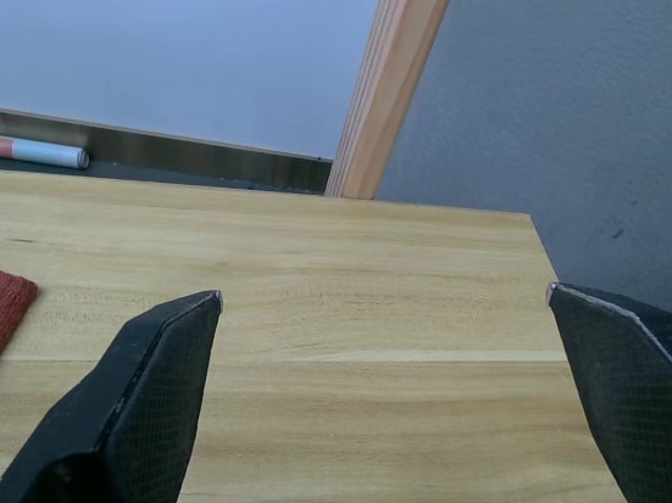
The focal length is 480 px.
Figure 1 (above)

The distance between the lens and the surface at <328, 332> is 0.202 m.
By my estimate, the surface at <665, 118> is 0.561 m from the camera.
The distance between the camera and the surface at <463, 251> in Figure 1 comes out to 0.244 m.
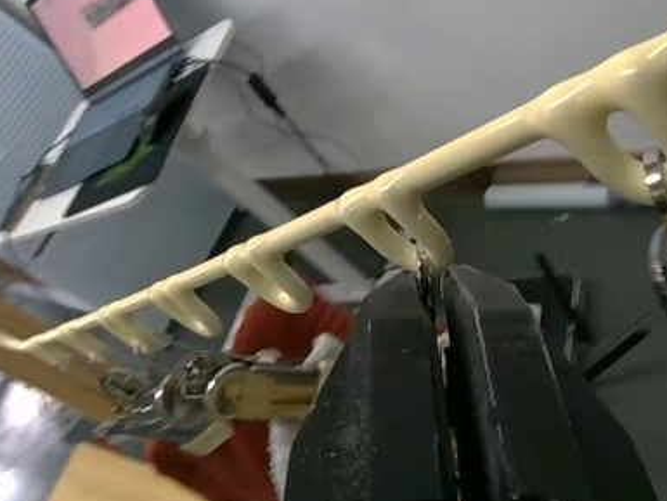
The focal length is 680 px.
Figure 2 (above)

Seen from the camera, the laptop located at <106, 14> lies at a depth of 1.244 m.
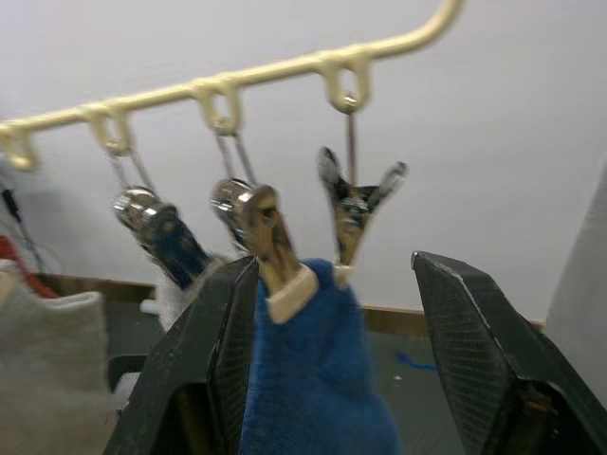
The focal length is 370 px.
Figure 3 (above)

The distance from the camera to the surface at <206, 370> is 0.061 m.
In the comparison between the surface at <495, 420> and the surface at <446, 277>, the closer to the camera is the surface at <495, 420>.
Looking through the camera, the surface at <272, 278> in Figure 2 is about 0.125 m away.
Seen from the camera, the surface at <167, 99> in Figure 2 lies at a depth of 1.053 m.
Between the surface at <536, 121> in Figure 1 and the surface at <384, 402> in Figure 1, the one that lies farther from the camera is the surface at <536, 121> in Figure 1.
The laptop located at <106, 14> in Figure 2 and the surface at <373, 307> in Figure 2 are 1.311 m apart.
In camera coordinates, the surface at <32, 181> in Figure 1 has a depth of 0.237 m.
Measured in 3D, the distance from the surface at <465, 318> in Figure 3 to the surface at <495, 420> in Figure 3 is 0.019 m.
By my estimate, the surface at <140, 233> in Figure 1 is 0.227 m from the camera.
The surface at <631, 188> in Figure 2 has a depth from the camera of 0.092 m.
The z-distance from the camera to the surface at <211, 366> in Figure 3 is 0.062 m.
